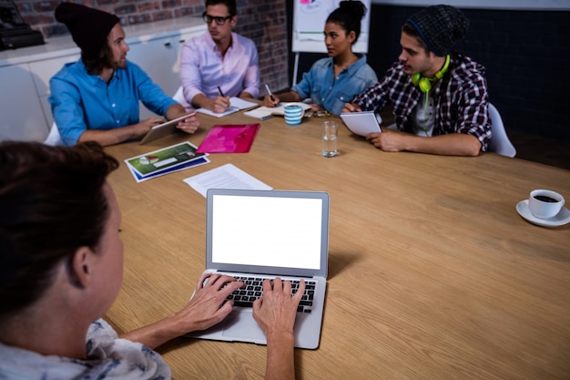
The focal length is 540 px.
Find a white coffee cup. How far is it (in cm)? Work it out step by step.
Location: (544, 203)
Edges: (528, 202), (563, 204)
Apparent size = sqrt((563 - 528)^2 + (204 - 202)^2) = 35 px
Physical size ≈ 10.0 cm
Distance = focal length * physical size / apparent size = 540 * 10.0 / 35 = 154.3 cm
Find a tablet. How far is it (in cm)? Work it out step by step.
Location: (163, 128)
Edges: (140, 141), (195, 112)
Apparent size = sqrt((195 - 140)^2 + (141 - 112)^2) = 62 px
Physical size ≈ 25.9 cm
Distance = focal length * physical size / apparent size = 540 * 25.9 / 62 = 225.6 cm
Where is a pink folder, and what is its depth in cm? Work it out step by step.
Location: (229, 138)
Edges: (198, 147), (259, 128)
Apparent size = sqrt((259 - 198)^2 + (147 - 128)^2) = 64 px
Physical size ≈ 26.6 cm
Distance = focal length * physical size / apparent size = 540 * 26.6 / 64 = 224.4 cm
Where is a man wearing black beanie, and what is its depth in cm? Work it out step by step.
Location: (432, 89)
Edges: (432, 153), (433, 5)
Apparent size = sqrt((433 - 432)^2 + (153 - 5)^2) = 148 px
Physical size ≈ 58.0 cm
Distance = focal length * physical size / apparent size = 540 * 58.0 / 148 = 211.6 cm
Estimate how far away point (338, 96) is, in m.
2.887
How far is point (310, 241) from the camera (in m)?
1.428
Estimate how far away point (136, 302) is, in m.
1.432
